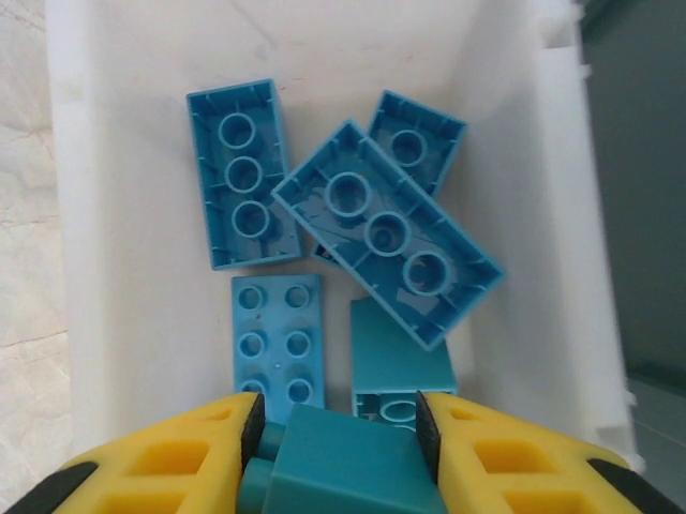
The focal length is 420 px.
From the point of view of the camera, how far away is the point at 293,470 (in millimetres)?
70

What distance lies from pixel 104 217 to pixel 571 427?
11.7 cm

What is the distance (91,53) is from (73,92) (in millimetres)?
11

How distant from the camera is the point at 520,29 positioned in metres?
0.101

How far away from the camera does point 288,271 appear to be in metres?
0.162

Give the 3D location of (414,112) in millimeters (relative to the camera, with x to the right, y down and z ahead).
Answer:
(27, -50, 144)

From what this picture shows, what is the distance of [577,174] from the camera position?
0.093 meters

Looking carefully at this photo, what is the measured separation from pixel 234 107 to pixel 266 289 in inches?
2.62

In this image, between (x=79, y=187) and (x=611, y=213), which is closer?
(x=79, y=187)

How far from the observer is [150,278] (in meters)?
0.113

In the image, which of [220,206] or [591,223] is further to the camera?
[220,206]

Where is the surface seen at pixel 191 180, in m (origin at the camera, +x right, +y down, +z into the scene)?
(-0.050, -0.027, 0.144)

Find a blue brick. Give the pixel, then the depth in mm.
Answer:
(343,465), 72 mm

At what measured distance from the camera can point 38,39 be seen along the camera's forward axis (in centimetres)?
17.9

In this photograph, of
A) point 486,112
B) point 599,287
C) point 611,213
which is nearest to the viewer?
point 599,287

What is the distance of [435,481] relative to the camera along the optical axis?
0.067 m

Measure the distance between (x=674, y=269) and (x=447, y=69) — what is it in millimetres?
93

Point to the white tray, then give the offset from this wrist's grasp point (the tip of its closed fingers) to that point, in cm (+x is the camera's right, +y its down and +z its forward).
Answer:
(139,320), offset (-5.1, -1.9, 1.4)

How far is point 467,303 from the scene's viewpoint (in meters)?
0.119
